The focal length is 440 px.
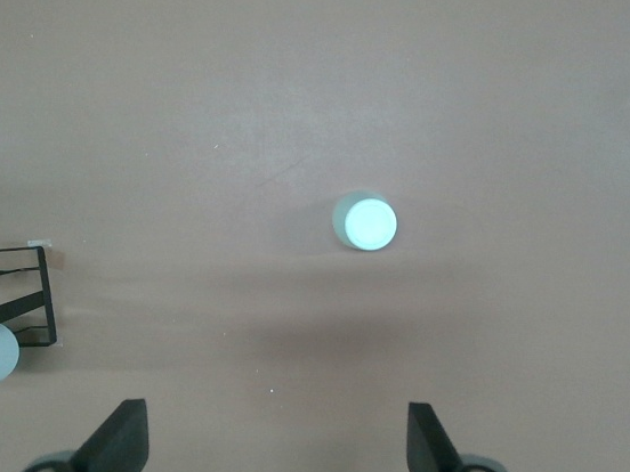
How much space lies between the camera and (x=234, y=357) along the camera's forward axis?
0.578 metres

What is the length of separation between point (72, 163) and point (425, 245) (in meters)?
0.456

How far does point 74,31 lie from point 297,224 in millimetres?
355

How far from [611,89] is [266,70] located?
16.65 inches

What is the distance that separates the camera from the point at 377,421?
59.0 centimetres

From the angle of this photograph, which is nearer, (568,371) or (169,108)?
(169,108)

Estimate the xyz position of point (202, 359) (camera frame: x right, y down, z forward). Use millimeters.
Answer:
(-149, 165, 579)

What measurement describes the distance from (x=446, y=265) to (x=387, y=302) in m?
0.090

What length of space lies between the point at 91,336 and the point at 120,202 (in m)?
0.184

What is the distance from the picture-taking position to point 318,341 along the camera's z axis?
577mm

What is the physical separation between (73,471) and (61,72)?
1.837 ft

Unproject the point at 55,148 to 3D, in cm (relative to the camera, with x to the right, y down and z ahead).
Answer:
(-32.4, -10.9, 54.9)

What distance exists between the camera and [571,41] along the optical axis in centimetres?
54.1

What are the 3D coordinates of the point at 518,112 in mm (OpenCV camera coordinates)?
(251, -152, 549)

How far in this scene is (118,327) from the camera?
1.880ft

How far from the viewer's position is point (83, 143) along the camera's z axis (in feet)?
1.798

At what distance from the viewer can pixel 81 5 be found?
532mm

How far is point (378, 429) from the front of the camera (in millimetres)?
591

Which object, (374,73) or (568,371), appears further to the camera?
(568,371)

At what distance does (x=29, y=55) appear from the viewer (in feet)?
1.763
